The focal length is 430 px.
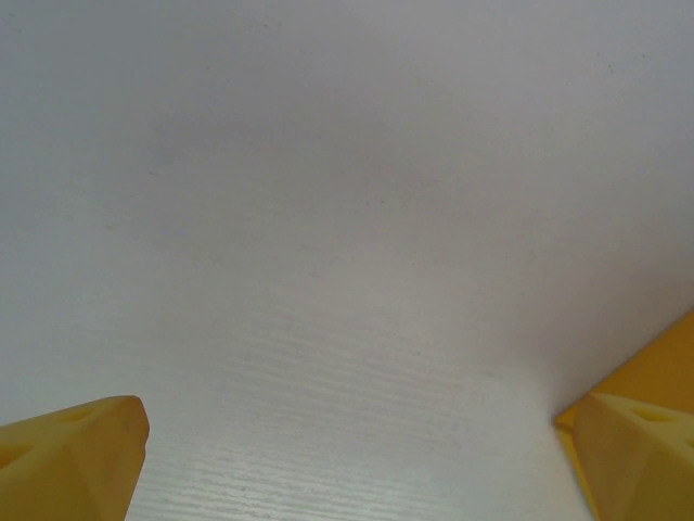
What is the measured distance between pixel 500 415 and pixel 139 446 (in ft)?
0.563

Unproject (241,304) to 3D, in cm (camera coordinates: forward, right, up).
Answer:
(16.9, -4.1, -1.7)

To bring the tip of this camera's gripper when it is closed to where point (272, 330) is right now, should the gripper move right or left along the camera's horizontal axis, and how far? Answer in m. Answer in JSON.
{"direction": "left", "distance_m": 0.031}

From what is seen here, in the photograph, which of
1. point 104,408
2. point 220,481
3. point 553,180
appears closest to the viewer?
point 104,408

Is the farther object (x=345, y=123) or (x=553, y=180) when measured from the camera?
(x=553, y=180)

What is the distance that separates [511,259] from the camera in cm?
20.9

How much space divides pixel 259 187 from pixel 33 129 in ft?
0.264

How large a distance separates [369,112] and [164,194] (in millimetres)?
92

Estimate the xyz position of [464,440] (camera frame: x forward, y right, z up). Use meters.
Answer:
(0.201, 0.058, -0.085)

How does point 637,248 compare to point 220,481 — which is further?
point 637,248

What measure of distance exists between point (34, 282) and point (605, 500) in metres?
0.176

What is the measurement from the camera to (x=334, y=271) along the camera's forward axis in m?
0.181

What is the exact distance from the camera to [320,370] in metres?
0.179

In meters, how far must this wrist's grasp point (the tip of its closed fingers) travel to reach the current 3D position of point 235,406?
0.091

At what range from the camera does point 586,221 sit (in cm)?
22.4

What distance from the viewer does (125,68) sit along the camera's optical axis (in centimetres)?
15.6

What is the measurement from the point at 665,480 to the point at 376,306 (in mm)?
127

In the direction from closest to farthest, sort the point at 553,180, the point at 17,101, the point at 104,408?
1. the point at 104,408
2. the point at 17,101
3. the point at 553,180

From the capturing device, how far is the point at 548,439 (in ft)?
0.709

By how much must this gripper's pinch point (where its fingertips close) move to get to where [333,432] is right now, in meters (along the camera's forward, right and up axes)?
(0.088, -0.006, -0.039)

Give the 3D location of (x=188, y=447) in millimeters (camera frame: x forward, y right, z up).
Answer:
(163, -60, -72)

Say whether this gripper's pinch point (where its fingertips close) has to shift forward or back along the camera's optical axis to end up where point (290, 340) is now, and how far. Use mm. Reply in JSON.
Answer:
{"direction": "forward", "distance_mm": 82}

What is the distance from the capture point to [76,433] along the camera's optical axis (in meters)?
0.073

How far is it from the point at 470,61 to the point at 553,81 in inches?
1.99

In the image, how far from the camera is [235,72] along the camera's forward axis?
0.554ft

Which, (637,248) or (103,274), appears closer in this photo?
(103,274)

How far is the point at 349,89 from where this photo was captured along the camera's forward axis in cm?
18.4
